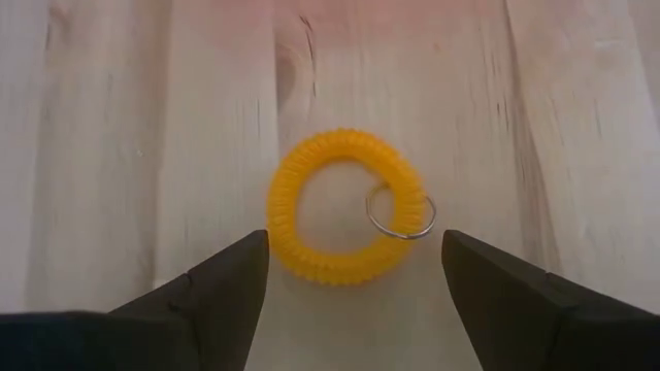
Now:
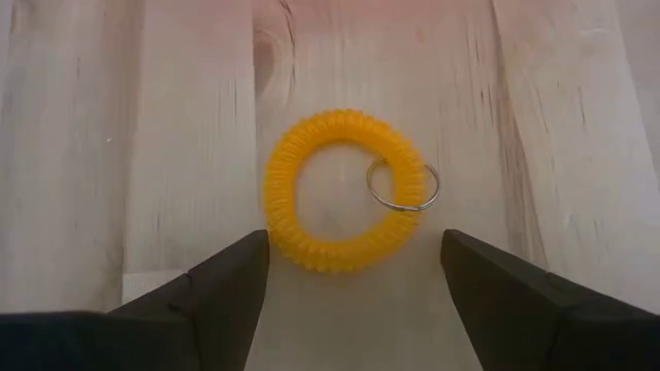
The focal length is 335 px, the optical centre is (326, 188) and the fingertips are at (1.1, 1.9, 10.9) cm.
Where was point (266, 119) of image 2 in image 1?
[288, 129]
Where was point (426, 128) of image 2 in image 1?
[442, 141]
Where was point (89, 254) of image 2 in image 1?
[121, 260]
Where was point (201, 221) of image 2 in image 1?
[225, 229]
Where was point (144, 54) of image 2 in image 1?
[171, 69]
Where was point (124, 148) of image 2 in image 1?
[153, 161]
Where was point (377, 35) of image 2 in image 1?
[395, 49]
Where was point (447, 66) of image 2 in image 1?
[463, 79]
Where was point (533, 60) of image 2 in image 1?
[549, 73]
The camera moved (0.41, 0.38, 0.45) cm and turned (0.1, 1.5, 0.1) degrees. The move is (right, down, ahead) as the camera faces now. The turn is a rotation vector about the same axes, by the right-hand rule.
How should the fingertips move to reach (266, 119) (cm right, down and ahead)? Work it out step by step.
Match in image 1: (288, 129)
Lens distortion: small
With the camera's turn undone = (288, 129) rotated by (-0.1, -1.5, -0.1) degrees = (279, 129)
Disparity in x = 279 - 266 = 13 px
Pixels from centre = 279 - 326 = -47 px
Depth = (focal length × move right - pixels from centre × move ahead) / disparity = (335 × 0.41 - (-47) × 0.45) / 13 = (137.35 - (-21.15)) / 13 = 158.5 / 13 = 12.2 cm
Right of the camera = (x - centre x) × depth / focal length = (266 - 326) × 12.2 / 335 = -2.2 cm
Down from the camera = (y - centre y) × depth / focal length = (119 - 188) × 12.2 / 335 = -2.5 cm
From the fingertips = (right, down, depth) - fingertips = (-2.2, -2.5, 12.2) - (1.1, 1.9, 10.9) = (-3.3, -4.4, 1.3) cm
Between the fingers? no
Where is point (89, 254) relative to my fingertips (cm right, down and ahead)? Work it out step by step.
Match in image 1: (121, 260)
Lens distortion: small
With the camera's turn undone = (121, 260) rotated by (-0.1, -1.5, -0.1) degrees = (109, 262)
Disparity in x = 109 - 89 = 20 px
Pixels from centre = 109 - 326 = -217 px
Depth = (focal length × move right - pixels from centre × move ahead) / disparity = (335 × 0.41 - (-217) × 0.45) / 20 = (137.35 - (-97.65)) / 20 = 235 / 20 = 11.8 cm
Right of the camera ≈ -8.5 cm
Down from the camera ≈ 2.3 cm
From the fingertips = (right, down, depth) - fingertips = (-8.5, 2.3, 11.8) - (1.1, 1.9, 10.9) = (-9.6, 0.4, 0.9) cm
Between the fingers? no
